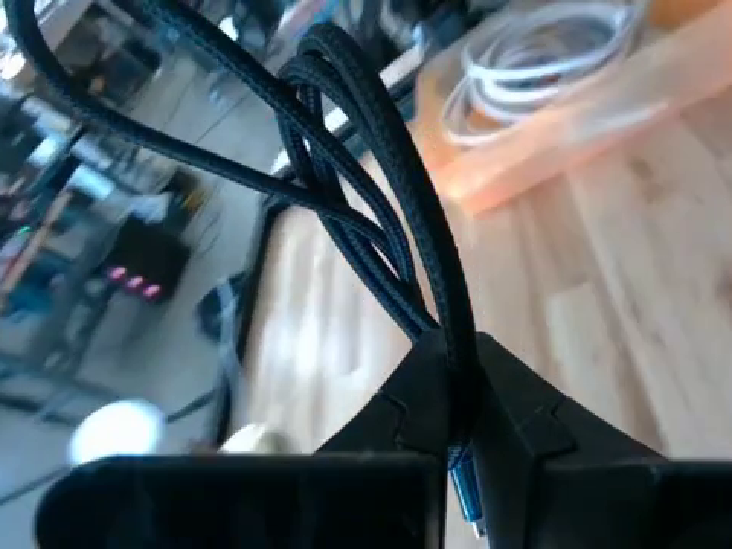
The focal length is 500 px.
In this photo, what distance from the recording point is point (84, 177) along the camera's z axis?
4.044 metres

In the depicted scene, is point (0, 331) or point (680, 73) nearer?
point (680, 73)

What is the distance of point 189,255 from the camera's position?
385.9 cm

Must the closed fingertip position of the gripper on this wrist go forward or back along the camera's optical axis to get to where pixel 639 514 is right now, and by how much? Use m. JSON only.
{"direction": "back", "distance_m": 0.072}

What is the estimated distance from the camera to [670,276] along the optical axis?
28.7cm

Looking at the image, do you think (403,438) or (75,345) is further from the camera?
(75,345)

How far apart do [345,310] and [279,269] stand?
0.185 m

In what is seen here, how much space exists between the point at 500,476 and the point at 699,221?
0.973ft

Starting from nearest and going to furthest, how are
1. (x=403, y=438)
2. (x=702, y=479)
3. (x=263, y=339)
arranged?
(x=702, y=479) → (x=403, y=438) → (x=263, y=339)

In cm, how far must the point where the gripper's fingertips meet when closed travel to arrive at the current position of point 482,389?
2.7

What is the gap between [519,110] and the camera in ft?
1.219

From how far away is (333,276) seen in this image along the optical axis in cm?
56.5

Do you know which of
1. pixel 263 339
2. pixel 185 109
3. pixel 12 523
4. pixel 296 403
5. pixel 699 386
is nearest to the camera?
pixel 699 386

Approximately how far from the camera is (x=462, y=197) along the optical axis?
0.429 metres

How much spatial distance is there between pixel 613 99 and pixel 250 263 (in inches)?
19.68

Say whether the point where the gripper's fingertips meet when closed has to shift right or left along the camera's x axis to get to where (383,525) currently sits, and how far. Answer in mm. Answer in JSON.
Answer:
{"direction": "left", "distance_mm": 20}

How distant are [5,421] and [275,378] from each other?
4532 mm

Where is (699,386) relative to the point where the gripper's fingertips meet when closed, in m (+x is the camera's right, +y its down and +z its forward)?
(0.157, 0.040, 0.137)

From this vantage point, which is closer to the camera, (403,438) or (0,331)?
(403,438)

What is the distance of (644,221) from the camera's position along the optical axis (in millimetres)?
319

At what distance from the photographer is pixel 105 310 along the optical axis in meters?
3.673

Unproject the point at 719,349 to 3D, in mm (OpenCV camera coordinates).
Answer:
(190, 41, 247)

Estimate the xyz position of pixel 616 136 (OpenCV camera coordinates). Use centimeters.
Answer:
(19.3, -10.6, 36.1)

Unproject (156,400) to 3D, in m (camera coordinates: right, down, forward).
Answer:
(-1.193, 0.723, 2.945)

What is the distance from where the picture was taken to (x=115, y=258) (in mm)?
3412

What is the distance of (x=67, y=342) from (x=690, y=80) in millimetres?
3886

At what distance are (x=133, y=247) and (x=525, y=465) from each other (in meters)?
3.828
